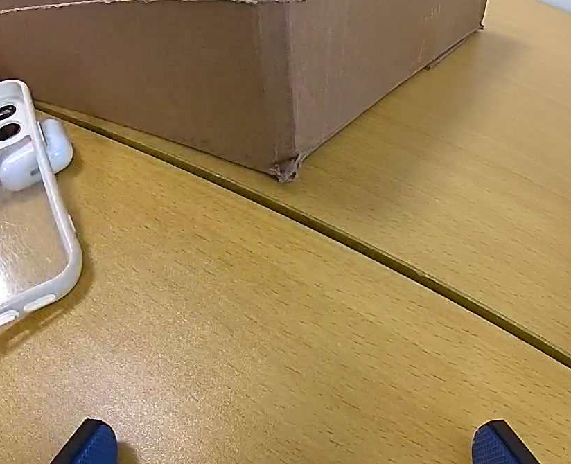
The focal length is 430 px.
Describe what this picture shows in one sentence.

A robot gripper with blue fingertips is over a light wooden tabletop with a seam across it, where a brown cardboard box sits at the back and a white-edged phone or phone case lies at the left with a rounded white object by it.

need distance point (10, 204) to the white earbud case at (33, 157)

1.2 inches.

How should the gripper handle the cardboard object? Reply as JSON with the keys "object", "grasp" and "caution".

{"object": "cardboard box", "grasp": "pinch one wall at an accessible edge, or push against a side", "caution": "avoid the frayed bottom corner and don't squeeze hard enough to crush the cardboard"}

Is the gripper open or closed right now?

The gripper is open, with its two fingertips far apart.

